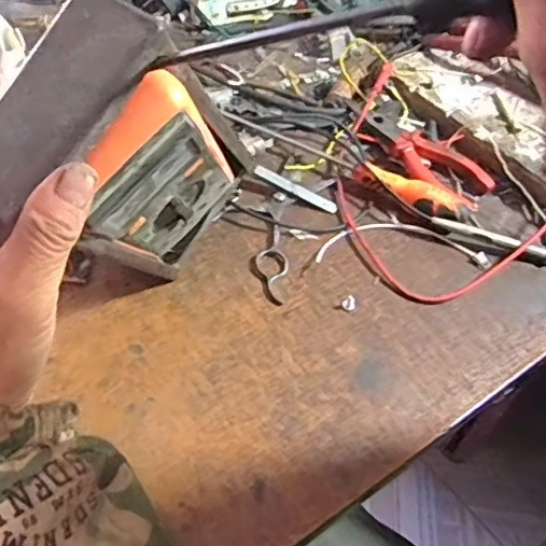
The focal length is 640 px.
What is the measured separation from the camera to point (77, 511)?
10.43 inches

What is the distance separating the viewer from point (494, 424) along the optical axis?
1.30 meters

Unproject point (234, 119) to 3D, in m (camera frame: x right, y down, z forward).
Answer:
(-0.034, -0.137, 0.562)

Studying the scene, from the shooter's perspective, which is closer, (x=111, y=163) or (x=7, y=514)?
(x=7, y=514)

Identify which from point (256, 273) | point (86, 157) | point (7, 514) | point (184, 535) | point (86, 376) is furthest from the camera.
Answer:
point (256, 273)

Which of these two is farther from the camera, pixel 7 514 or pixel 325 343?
pixel 325 343

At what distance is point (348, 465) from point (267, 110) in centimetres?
31.6

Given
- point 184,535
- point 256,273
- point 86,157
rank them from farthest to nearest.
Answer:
point 256,273 > point 184,535 > point 86,157

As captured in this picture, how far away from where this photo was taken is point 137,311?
44.3 centimetres

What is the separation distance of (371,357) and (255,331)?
8.0cm

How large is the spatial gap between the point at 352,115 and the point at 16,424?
418 mm

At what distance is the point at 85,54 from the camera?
26.7 centimetres

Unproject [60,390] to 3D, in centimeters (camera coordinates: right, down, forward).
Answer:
(-13.5, 7.4, 40.5)

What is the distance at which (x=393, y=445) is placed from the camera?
1.350ft

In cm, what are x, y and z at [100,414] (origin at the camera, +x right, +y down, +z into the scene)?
(-10.7, 8.7, 39.8)

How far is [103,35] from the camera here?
0.27m

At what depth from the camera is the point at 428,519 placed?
1209 mm

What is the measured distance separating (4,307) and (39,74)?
103 mm

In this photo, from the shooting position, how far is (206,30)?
0.66 meters

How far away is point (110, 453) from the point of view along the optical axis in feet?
0.95

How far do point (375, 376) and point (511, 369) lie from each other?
0.10 m

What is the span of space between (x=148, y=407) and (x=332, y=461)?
117 mm

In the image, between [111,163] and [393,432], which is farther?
[393,432]
